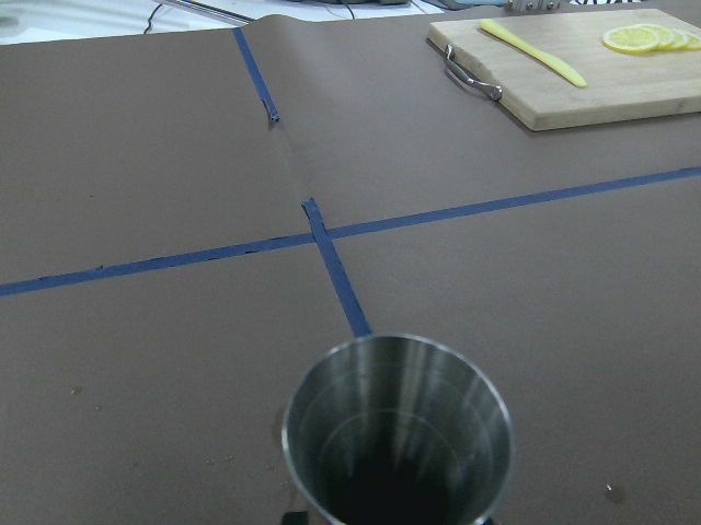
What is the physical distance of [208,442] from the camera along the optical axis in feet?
0.745

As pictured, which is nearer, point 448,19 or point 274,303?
point 274,303

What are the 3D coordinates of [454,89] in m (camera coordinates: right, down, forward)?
(0.102, -0.174, 0.503)

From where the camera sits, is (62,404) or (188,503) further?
(62,404)

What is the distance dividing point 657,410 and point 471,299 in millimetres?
106

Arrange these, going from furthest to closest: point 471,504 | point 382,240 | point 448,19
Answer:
point 448,19 → point 382,240 → point 471,504

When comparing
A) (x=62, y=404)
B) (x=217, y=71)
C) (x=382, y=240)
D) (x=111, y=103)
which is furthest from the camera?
(x=217, y=71)

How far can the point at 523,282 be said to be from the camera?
0.308 meters

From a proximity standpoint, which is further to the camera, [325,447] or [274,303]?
[274,303]

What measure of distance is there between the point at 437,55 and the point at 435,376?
47.9 cm

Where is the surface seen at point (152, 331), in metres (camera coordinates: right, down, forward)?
(-0.106, 0.036, 0.272)

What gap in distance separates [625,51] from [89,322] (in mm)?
572

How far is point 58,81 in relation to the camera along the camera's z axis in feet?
1.609

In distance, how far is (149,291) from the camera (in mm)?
293

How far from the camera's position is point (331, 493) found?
193mm

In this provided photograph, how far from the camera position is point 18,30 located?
0.869 meters

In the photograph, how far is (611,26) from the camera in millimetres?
608

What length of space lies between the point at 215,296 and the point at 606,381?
0.213 metres

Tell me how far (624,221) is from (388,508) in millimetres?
265

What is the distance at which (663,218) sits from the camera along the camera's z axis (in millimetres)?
359

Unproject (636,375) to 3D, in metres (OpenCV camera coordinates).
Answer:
(0.146, 0.056, 0.260)

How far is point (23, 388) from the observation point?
9.61 inches
